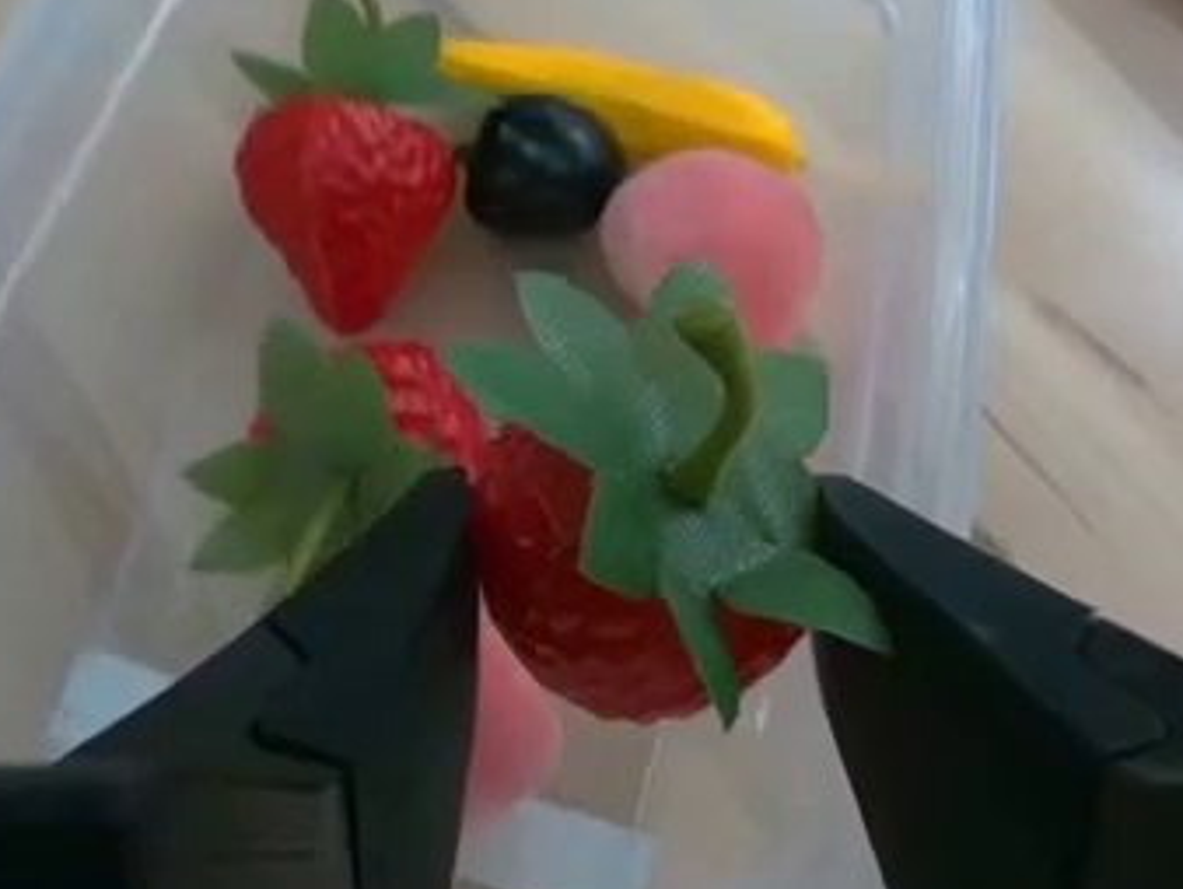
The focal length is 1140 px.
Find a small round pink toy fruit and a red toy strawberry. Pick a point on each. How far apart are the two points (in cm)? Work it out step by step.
Small round pink toy fruit: at (712, 208), depth: about 16.4 cm
Red toy strawberry: at (344, 169), depth: about 16.2 cm
Difference in the image plane: about 5.3 cm
Depth difference = 16.4 - 16.2 = 0.2 cm
Straight-line distance = sqrt(difference in the image plane^2 + depth difference^2) = sqrt(5.3^2 + 0.2^2) = 5.3 cm
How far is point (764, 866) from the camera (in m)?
0.15
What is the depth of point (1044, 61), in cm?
21.6
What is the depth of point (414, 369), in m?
0.15
